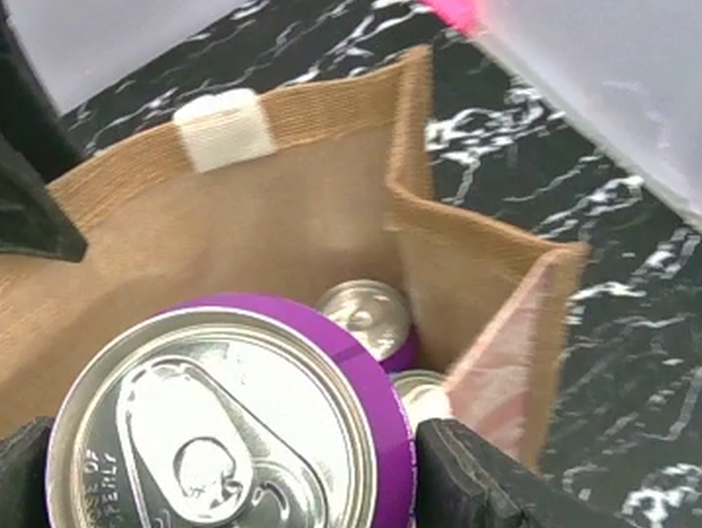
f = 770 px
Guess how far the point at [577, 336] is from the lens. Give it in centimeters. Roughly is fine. 55 centimeters
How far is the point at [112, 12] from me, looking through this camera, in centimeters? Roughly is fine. 70 centimeters
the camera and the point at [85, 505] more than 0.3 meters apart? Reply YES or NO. NO
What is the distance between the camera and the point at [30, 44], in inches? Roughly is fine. 26 inches
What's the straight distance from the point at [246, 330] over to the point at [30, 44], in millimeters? 635 millimeters
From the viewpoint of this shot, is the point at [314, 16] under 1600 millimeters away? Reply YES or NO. YES
